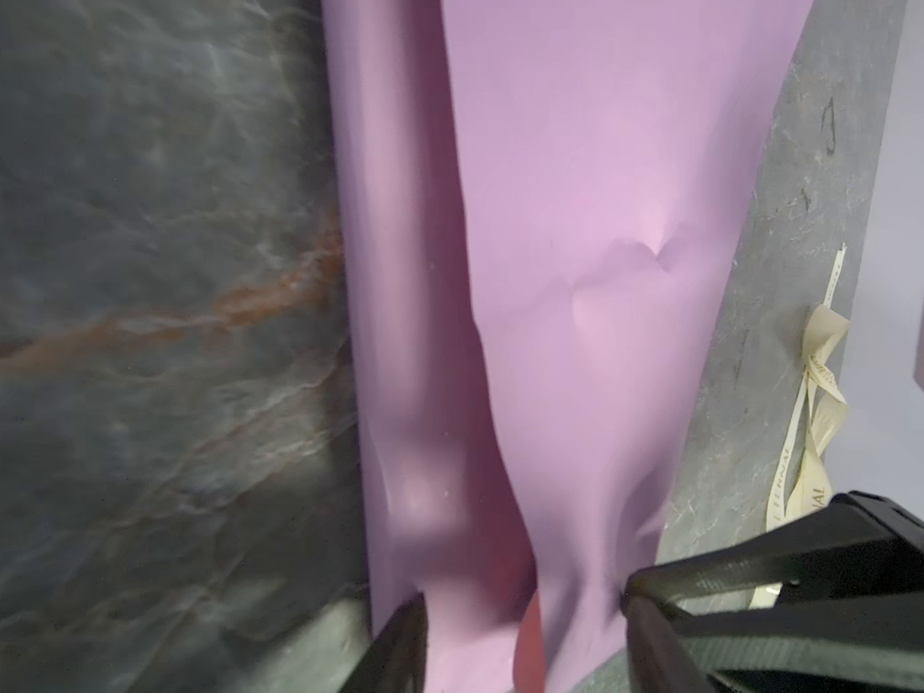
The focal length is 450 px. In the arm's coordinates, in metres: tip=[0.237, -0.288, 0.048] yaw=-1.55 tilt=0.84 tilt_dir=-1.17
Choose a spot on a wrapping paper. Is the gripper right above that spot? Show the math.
Wrapping paper: pixel (554, 123)
Where the gripper would land: (436, 577)
Error right in the picture ≈ 0.009 m
Error up in the picture ≈ 0.095 m
Picture right, in the arm's axes = (cos(yaw), sin(yaw)) = (cos(-1.55), sin(-1.55)) = (0.021, -1.000)
Picture up, in the arm's axes = (-sin(yaw), cos(yaw)) = (1.000, 0.021)
Move = error right · picture right + error up · picture up = 0.009 · (0.021, -1.000) + 0.095 · (1.000, 0.021) = (0.095, -0.007) m
Goal = tip + move = (0.237, -0.288) + (0.095, -0.007) = (0.332, -0.295) m
Length of the move = √(0.095² + (-0.007)²) = 0.095 m
Lined up (within 0.02 m)? 0.095 ≥ 0.02, so no
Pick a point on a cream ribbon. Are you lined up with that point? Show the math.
Cream ribbon: pixel (827, 323)
Where the gripper would land: (436, 577)
Error right in the picture ≈ 0.371 m
Error up in the picture ≈ 0.041 m
Picture right, in the arm's axes = (cos(yaw), sin(yaw)) = (cos(-1.55), sin(-1.55)) = (0.021, -1.000)
Picture up, in the arm's axes = (-sin(yaw), cos(yaw)) = (1.000, 0.021)
Move = error right · picture right + error up · picture up = 0.371 · (0.021, -1.000) + 0.041 · (1.000, 0.021) = (0.049, -0.370) m
Goal = tip + move = (0.237, -0.288) + (0.049, -0.370) = (0.286, -0.658) m
Length of the move = √(0.049² + (-0.370)²) = 0.373 m
Lined up (within 0.02 m)? 0.373 ≥ 0.02, so no
